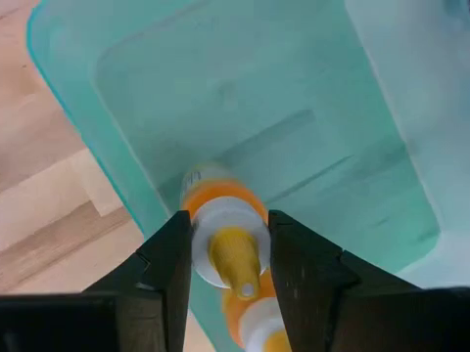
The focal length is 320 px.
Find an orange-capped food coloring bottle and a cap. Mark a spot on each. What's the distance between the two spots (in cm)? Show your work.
Orange-capped food coloring bottle: at (224, 206), depth ≈ 10.0 cm
Cap: at (233, 250), depth ≈ 8.9 cm
Gap across the image ≈ 1.1 cm
Depth gap = 10.0 − 8.9 = 1.1 cm
Total distance = √(gap across the image² + depth gap²) = √(1.1² + 1.1²) = 1.6 cm
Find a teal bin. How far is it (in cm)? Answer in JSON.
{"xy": [325, 93], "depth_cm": 21.2}
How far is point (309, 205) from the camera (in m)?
0.22
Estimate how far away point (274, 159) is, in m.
0.21
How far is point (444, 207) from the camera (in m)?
0.23
